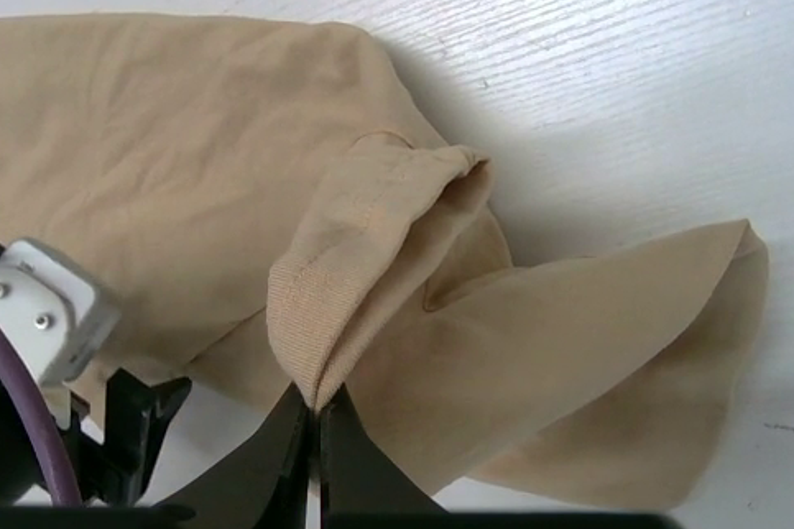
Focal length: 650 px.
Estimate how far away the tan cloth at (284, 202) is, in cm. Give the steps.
Real size ≈ 20.8 cm
Edge pixels: (234, 397), (331, 25)
Apparent size = sqrt((331 - 234)^2 + (397 - 25)^2) = 384 px
Distance = focal length * real size / apparent size = 650 * 20.8 / 384 = 35.2 cm
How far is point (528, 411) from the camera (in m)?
0.199
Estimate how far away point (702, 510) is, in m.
0.282
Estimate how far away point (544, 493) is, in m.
0.306
